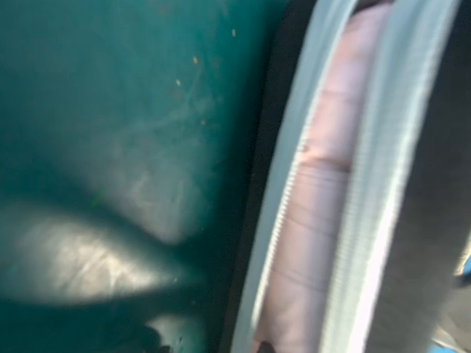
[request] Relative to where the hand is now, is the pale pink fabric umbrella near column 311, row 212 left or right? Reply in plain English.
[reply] In the photo, the pale pink fabric umbrella near column 311, row 212 is found to the right of the gripper.
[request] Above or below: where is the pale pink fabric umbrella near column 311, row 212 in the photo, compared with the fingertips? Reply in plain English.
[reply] In the photo, the pale pink fabric umbrella near column 311, row 212 is above the fingertips.
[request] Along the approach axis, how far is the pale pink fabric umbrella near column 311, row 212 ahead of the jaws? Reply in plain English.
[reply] In the gripper's forward direction, the gap from the tips to the pale pink fabric umbrella near column 311, row 212 measures 8 millimeters.
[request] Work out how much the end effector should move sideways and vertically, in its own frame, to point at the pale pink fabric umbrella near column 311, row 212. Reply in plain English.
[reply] The alignment correction needed for the pale pink fabric umbrella near column 311, row 212 in the gripper's own frame is 27 millimeters right and 40 millimeters up.
